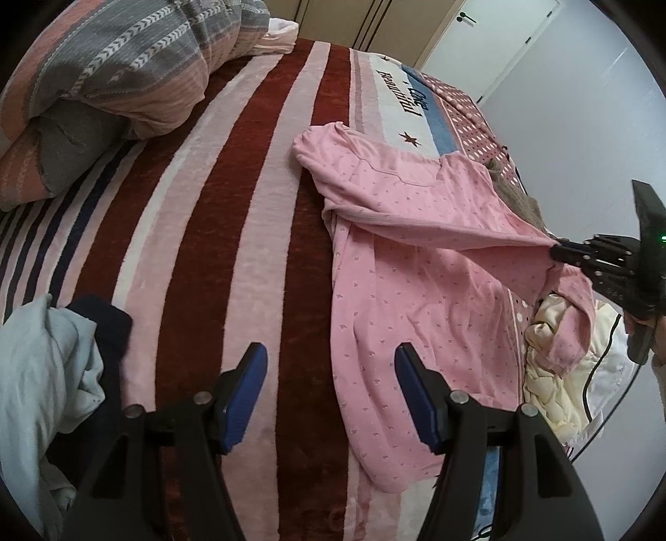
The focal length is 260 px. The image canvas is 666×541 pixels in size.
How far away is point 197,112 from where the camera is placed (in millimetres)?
356

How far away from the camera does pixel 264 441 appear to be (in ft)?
0.69

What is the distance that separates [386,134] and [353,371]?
44.9cm

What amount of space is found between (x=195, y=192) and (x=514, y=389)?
1.759 ft

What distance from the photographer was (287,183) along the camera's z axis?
33.7cm

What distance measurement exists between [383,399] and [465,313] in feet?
0.56

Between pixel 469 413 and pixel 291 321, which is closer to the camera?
pixel 469 413

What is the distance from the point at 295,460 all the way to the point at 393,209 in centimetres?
35.0

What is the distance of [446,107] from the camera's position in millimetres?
621

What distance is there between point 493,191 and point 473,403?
0.48 metres

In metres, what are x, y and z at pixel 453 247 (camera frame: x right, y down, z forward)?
(0.142, -0.039, 0.270)

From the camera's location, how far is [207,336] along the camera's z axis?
0.23 metres

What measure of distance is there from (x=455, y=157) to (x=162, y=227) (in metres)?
0.52

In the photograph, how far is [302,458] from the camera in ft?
0.69

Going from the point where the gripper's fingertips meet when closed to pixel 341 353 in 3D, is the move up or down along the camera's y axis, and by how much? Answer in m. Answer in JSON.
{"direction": "down", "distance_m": 0.039}

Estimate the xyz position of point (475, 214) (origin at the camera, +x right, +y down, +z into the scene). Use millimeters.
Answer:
(262, -121, 401)

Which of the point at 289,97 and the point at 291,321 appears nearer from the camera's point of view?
the point at 291,321

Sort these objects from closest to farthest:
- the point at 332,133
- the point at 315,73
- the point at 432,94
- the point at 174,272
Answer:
the point at 174,272, the point at 332,133, the point at 315,73, the point at 432,94

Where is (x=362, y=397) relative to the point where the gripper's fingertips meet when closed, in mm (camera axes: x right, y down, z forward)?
(32, 84, 111)

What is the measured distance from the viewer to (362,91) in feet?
1.67

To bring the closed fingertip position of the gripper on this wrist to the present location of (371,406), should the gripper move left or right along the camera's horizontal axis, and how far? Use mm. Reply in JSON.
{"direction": "right", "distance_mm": 42}

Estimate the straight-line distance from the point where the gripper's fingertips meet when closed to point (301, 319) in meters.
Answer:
0.14

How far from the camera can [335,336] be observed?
10.11 inches

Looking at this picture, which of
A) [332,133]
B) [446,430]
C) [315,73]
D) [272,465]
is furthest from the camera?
[315,73]

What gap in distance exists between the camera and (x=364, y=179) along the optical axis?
0.36 meters

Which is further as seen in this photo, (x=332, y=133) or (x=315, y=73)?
(x=315, y=73)

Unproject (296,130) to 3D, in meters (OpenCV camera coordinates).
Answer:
(-0.060, -0.262, 0.386)
